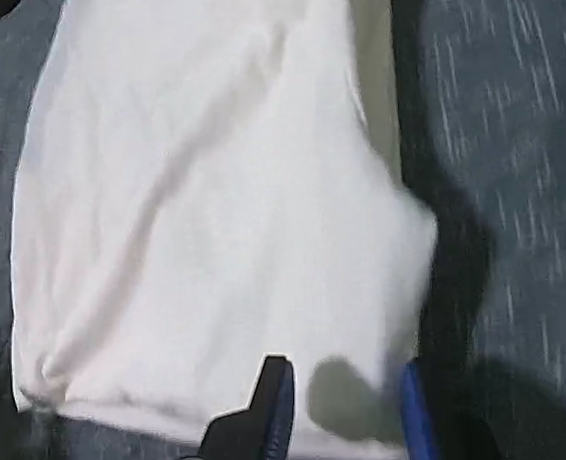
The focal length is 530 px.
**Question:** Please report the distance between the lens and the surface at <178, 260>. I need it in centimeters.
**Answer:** 20.1 cm.

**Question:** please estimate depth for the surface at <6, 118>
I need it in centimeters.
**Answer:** 40.1 cm.

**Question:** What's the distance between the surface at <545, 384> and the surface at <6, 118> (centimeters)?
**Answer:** 43.4 cm.

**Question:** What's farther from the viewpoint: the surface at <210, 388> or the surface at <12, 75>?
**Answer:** The surface at <12, 75>.

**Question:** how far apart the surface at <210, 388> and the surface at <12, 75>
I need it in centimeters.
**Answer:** 38.4 cm.

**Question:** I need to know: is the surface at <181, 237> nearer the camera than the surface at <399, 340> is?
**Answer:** No.

